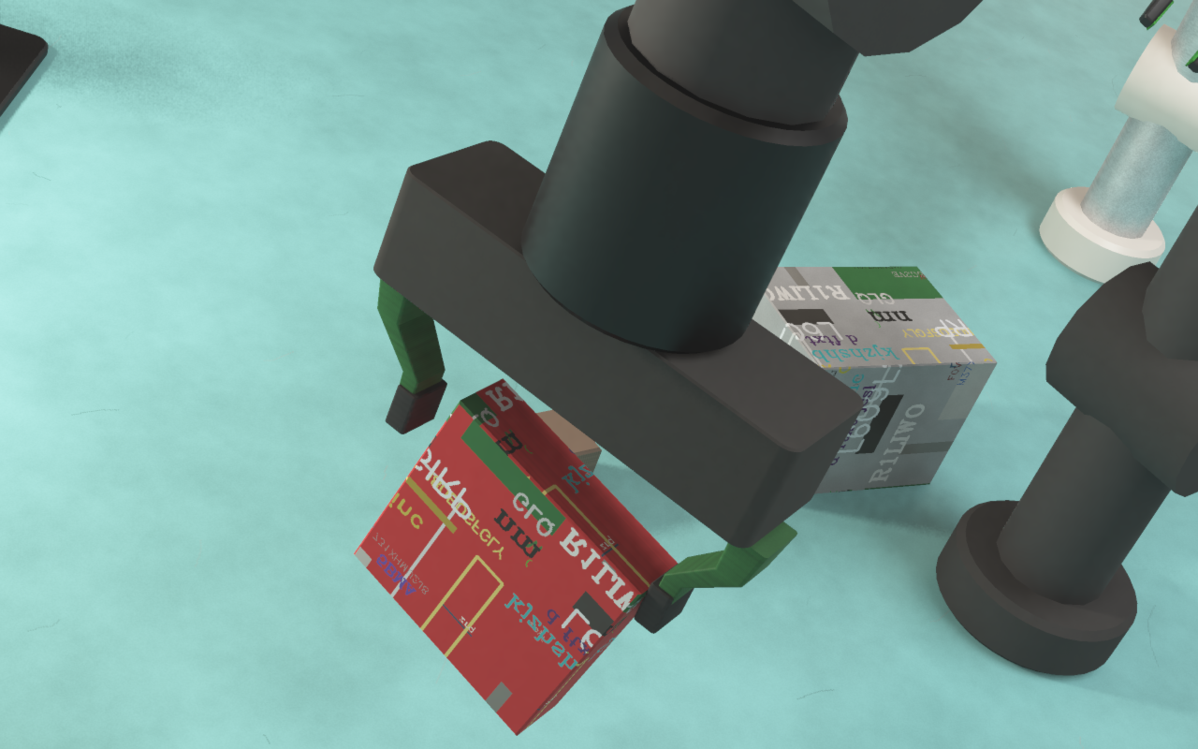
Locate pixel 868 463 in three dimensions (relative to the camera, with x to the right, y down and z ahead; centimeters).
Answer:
(15.5, 5.1, 101.4)

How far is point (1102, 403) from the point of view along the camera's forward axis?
34.68 inches

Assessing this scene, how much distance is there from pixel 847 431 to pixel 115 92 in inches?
28.53

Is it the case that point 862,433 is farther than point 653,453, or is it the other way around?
point 862,433

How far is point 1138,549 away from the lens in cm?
107.0

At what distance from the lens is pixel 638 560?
1.875 ft

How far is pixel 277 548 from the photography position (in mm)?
851

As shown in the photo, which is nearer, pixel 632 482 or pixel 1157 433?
pixel 1157 433

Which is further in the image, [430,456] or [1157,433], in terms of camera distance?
[1157,433]

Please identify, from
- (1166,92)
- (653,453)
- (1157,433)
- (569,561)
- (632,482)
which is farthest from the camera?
(1166,92)

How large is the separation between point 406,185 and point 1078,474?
48.5 cm

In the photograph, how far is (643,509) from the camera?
95.7 centimetres

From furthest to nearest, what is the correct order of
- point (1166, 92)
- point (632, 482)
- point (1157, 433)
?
1. point (1166, 92)
2. point (632, 482)
3. point (1157, 433)

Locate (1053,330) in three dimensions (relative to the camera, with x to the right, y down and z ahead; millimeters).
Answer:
(321, -31, 1247)

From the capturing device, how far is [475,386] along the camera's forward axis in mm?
996

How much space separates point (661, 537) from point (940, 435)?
0.191 m

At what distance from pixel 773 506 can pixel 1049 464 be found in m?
0.456

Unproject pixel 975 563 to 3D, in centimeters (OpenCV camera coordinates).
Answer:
(20.3, 10.2, 95.1)

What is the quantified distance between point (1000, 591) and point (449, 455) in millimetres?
446

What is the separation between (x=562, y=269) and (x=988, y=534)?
1.744ft

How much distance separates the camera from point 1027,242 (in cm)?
134.1

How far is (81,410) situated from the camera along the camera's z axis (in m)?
0.884

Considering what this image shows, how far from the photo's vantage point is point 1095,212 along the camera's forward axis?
131.6 centimetres
